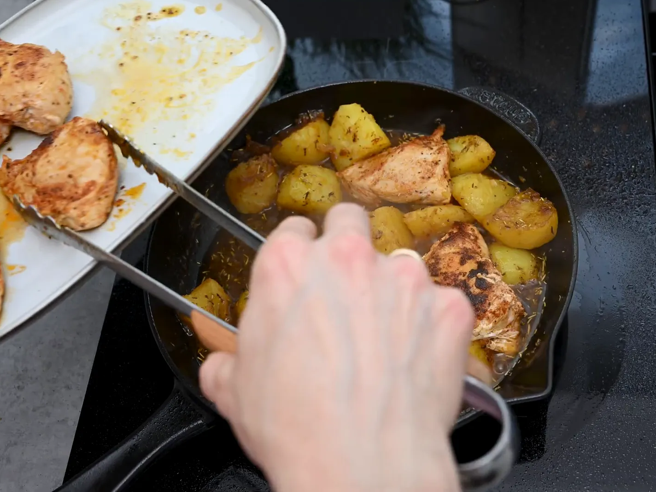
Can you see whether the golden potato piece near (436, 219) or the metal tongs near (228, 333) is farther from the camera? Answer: the golden potato piece
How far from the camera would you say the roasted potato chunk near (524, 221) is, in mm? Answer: 563 millimetres
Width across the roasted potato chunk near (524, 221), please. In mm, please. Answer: 40 millimetres
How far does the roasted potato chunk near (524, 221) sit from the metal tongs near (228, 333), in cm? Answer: 27.3 centimetres
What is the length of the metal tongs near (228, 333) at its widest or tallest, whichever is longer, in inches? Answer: 10.9 inches
